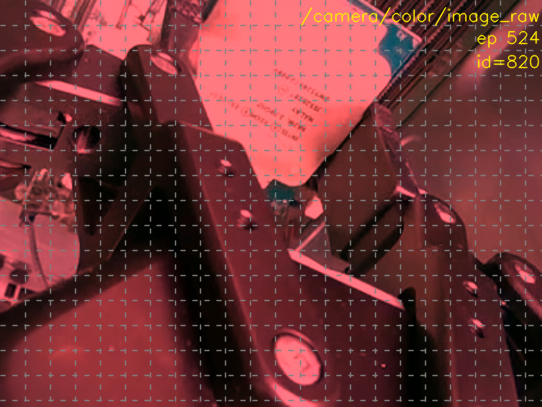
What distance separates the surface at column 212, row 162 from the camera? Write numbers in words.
eight centimetres
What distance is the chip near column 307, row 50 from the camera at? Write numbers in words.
thirteen centimetres
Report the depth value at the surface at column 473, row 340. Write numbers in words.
eight centimetres
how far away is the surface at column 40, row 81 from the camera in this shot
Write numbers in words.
nine centimetres
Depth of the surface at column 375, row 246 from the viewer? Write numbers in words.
twelve centimetres
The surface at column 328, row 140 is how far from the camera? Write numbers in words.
fourteen centimetres
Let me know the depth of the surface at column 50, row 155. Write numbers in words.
ten centimetres
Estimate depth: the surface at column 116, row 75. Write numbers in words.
ten centimetres
